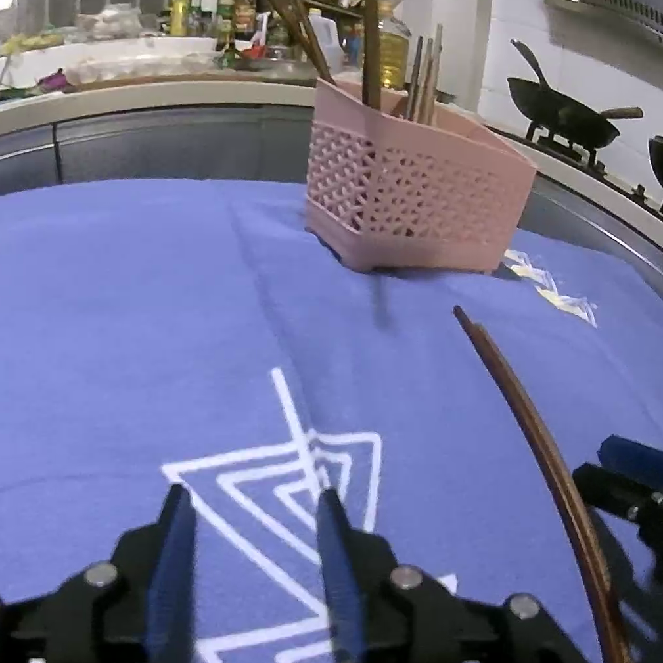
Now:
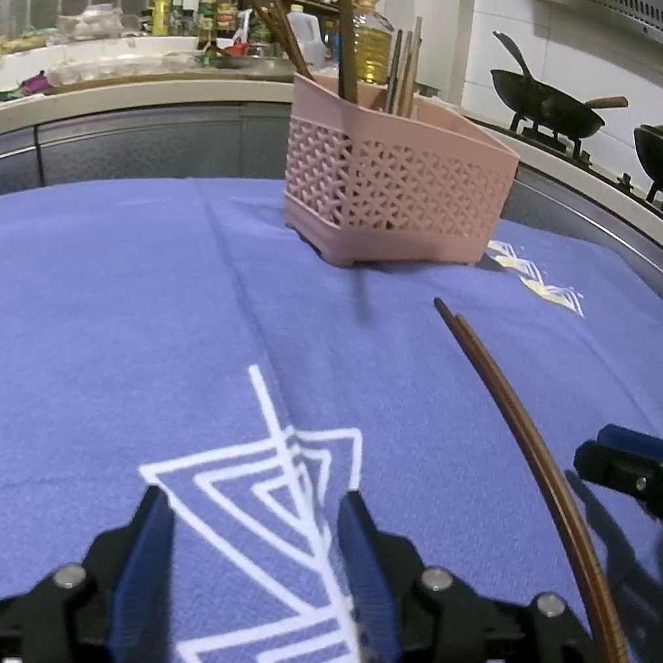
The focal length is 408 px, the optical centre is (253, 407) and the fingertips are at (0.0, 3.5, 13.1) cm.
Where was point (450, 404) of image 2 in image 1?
[468, 410]
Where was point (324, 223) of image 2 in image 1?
[345, 228]
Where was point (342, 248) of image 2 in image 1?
[362, 254]
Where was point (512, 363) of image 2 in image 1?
[529, 372]
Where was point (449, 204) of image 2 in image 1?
[468, 212]
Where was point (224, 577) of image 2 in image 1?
[245, 577]
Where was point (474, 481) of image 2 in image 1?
[491, 488]
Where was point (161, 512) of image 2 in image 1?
[185, 511]
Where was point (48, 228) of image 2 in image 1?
[69, 227]
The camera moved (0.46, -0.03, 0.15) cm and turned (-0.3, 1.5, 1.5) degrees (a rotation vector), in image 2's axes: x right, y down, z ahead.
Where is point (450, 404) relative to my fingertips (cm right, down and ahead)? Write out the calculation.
Same point in image 1: (468, 410)
Lens distortion: too large to triangulate
Estimated depth ≈ 17.1 cm
Right of the camera ≈ 9.0 cm
Down from the camera ≈ -0.1 cm
From the fingertips = (right, down, depth) - fingertips = (9.0, -0.1, 17.1) - (0.0, 3.5, 13.1) = (9.0, -3.6, 4.0) cm
Between the fingers? no
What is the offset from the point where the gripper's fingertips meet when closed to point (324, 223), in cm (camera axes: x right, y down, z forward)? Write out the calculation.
Same point in image 1: (345, 228)
Lens distortion: too large to triangulate
Estimated depth ≈ 23.3 cm
Right of the camera ≈ 4.5 cm
Down from the camera ≈ -11.5 cm
From the fingertips = (right, down, depth) - fingertips = (4.5, -11.5, 23.3) - (0.0, 3.5, 13.1) = (4.5, -15.0, 10.2) cm
Between the fingers? no
